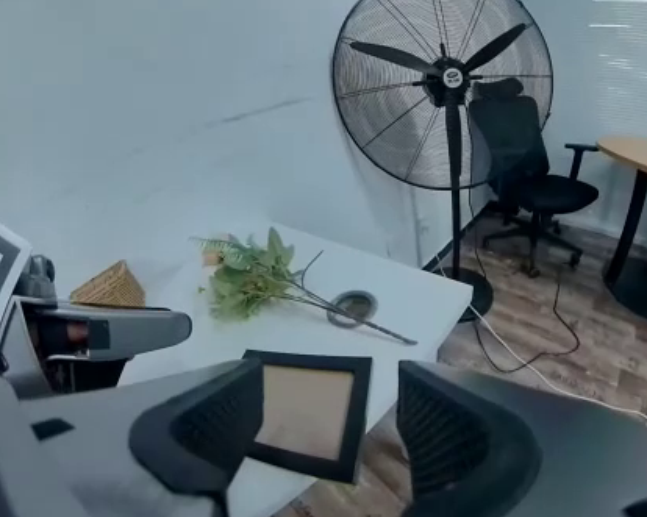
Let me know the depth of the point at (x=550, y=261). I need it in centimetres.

The depth is 107.9 centimetres.

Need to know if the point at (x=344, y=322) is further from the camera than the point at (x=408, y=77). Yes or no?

No

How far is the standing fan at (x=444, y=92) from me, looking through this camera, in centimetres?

Somewhere near 58.6 centimetres.

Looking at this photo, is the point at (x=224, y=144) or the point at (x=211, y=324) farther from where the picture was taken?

The farther one is the point at (x=224, y=144).

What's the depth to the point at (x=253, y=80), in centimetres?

Approximately 53.2 centimetres.

